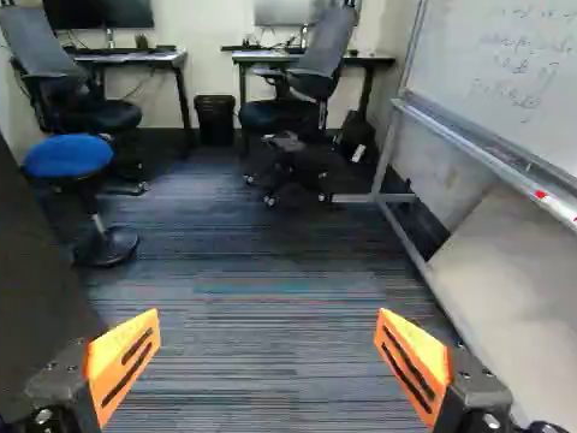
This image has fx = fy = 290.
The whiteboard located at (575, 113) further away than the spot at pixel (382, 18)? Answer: Nope.
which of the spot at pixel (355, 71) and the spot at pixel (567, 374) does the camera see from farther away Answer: The spot at pixel (355, 71).
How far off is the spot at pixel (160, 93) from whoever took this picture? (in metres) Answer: About 2.77 meters.
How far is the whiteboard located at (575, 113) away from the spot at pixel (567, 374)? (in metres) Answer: About 0.69 meters.
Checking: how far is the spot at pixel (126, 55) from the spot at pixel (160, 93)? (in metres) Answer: About 0.55 meters.
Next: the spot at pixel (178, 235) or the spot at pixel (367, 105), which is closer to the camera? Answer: The spot at pixel (178, 235).
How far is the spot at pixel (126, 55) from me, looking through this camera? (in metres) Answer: About 2.23 meters.
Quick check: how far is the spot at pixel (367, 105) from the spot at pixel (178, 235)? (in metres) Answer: About 2.18 meters.
